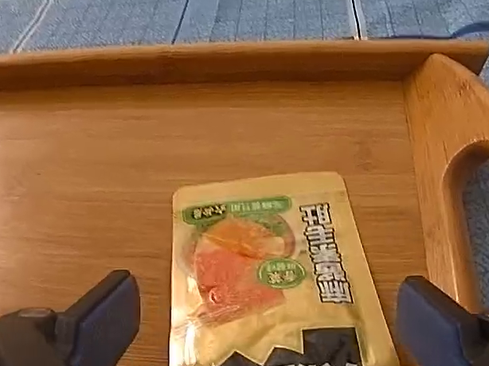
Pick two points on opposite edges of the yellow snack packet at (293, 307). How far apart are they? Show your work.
Actual span ≈ 6.5 cm
Opposite edges: (171, 309), (381, 306)
Span in the image = sqrt((381 - 171)^2 + (309 - 306)^2) = 210 px
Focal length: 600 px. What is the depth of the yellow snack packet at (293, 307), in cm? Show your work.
Depth = focal length * actual span / span in the image = 600 * 6.5 / 210 = 18.6 cm
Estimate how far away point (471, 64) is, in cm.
26.9
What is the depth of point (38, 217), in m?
0.223
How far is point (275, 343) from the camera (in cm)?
16.1
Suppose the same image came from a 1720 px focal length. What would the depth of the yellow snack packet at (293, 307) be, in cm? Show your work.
Depth = focal length * actual span / span in the image = 1720 * 6.5 / 210 = 53.2 cm
